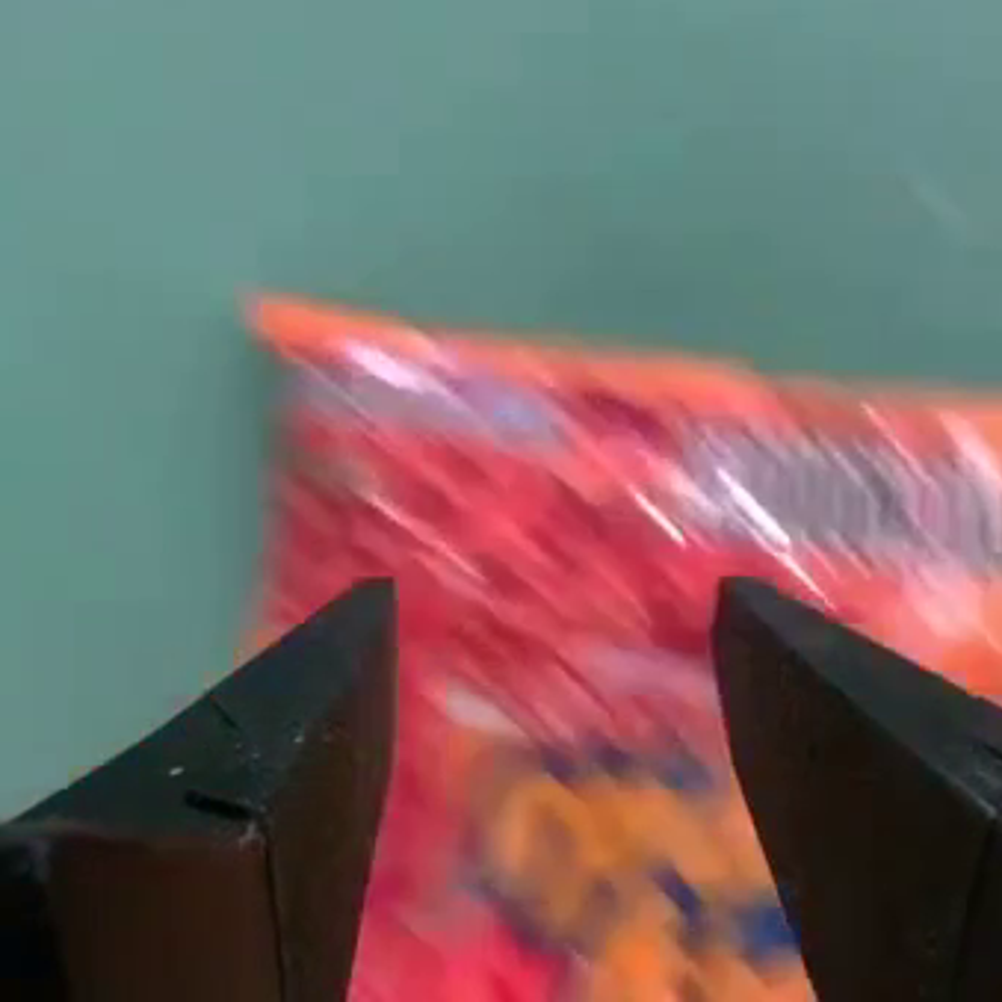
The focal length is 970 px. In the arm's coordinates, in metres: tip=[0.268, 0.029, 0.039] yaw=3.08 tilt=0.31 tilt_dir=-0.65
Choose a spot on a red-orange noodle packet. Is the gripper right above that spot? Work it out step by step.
Red-orange noodle packet: pixel (820, 571)
Where the gripper would land: (602, 607)
Error right in the picture ~ 0.026 m
Error up in the picture ~ 0.006 m
Picture right, in the arm's axes = (cos(yaw), sin(yaw)) = (cos(3.08), sin(3.08)) = (-0.998, 0.062)
Picture up, in the arm's axes = (-sin(yaw), cos(yaw)) = (-0.062, -0.998)
Move = error right * picture right + error up * picture up = 0.026 * (-0.998, 0.062) + 0.006 * (-0.062, -0.998) = (-0.026, -0.004) m
New position = tip + move = (0.268, 0.029) + (-0.026, -0.004) = (0.242, 0.025) m
Distance to move = sqrt((-0.026)**2 + (-0.004)**2) = 0.026 m
Lined up (within 0.02 m)? 0.026 >= 0.02, so no
